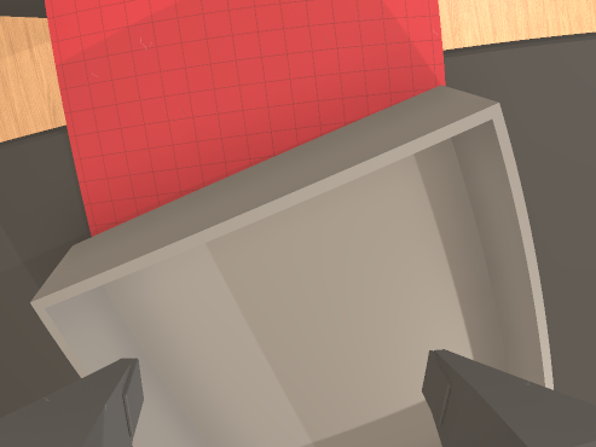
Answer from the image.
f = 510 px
Would you say the bin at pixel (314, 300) is left or right of the gripper? Reply in plain English. Answer: Going by the photo, right.
How far off are the gripper fingertips from the spot at pixel (381, 297)? Roughly is fine. Reply in plain English. Answer: The fingertips are 18 cm from the spot at pixel (381, 297).
What depth would a depth sensor at the camera report for the bin? Roughly is fine. Reply in plain English. Answer: It's about 30 cm away.
